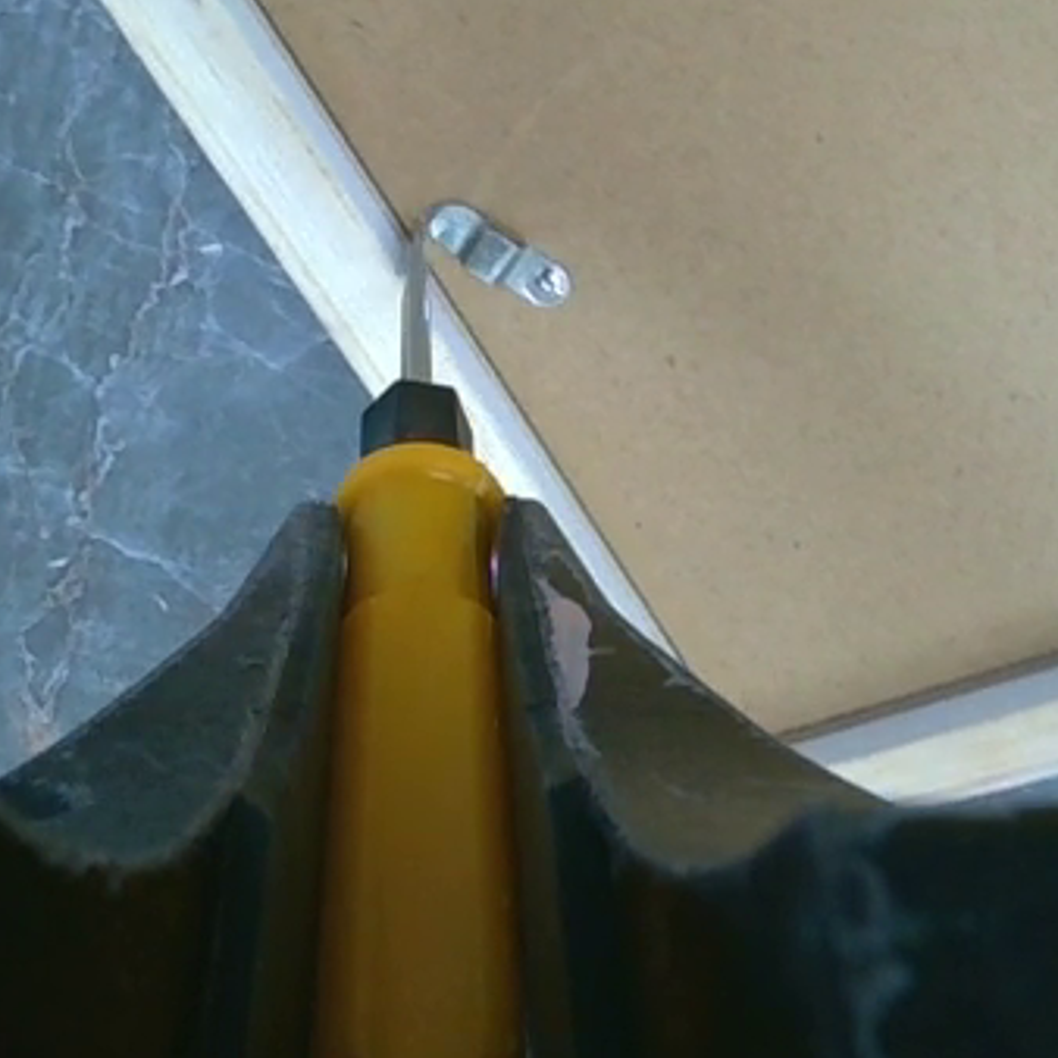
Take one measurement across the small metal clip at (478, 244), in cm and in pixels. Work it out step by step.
Actual span ~ 2.4 cm
Edge pixels: (429, 213), (563, 298)
Span in the image = sqrt((563 - 429)**2 + (298 - 213)**2) = 159 px
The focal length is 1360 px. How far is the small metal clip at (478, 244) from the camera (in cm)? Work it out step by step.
Distance from the camera = focal length * actual span / span in the image = 1360 * 2.4 / 159 = 20.5 cm
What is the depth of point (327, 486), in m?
0.24
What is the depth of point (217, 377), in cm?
23.7
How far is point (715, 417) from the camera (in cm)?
21.1
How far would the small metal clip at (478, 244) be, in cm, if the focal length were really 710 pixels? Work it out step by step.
Distance from the camera = focal length * actual span / span in the image = 710 * 2.4 / 159 = 10.7 cm
